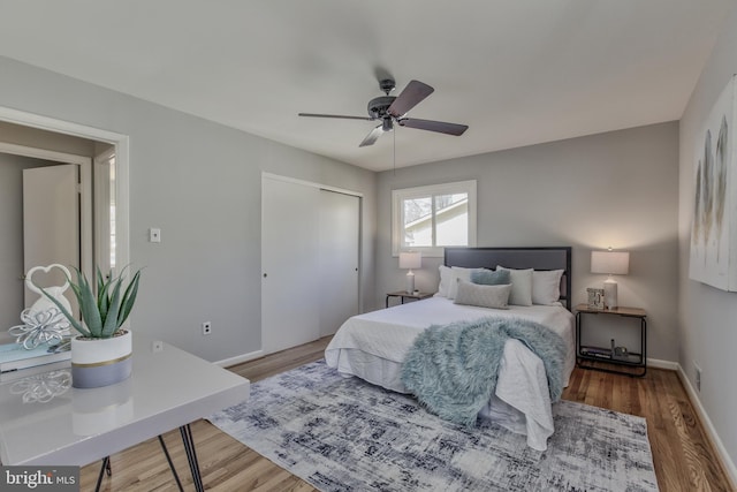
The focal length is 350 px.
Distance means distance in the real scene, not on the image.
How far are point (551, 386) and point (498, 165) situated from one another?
2.92 metres

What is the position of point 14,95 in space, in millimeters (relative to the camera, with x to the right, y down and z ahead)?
(-2366, -1008, 2350)

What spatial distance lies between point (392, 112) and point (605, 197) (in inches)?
108

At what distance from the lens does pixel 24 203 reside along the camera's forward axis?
3.64 m

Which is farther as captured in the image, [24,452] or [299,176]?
[299,176]

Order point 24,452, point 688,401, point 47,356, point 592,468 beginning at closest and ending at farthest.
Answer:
point 24,452, point 47,356, point 592,468, point 688,401

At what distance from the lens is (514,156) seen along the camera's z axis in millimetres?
4320

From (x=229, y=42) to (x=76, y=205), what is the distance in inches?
106

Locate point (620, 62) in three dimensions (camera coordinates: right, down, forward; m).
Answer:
(1.70, -1.24, 2.37)

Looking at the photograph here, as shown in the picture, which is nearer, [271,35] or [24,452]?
[24,452]

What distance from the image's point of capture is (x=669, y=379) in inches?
126

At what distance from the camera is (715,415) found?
6.97 ft

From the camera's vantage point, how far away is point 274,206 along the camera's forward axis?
4086 millimetres

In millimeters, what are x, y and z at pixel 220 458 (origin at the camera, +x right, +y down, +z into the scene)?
(-858, 1229, 2039)

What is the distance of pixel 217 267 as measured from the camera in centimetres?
350

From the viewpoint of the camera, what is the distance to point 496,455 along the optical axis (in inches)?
80.2

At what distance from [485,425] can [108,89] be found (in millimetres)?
3753

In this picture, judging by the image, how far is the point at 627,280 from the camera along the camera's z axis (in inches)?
144

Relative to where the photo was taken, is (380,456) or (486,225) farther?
(486,225)

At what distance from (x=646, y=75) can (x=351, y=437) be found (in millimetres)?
3259

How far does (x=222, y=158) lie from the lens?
140 inches

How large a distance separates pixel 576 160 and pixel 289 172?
3.28 m

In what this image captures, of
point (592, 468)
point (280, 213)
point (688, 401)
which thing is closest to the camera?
point (592, 468)
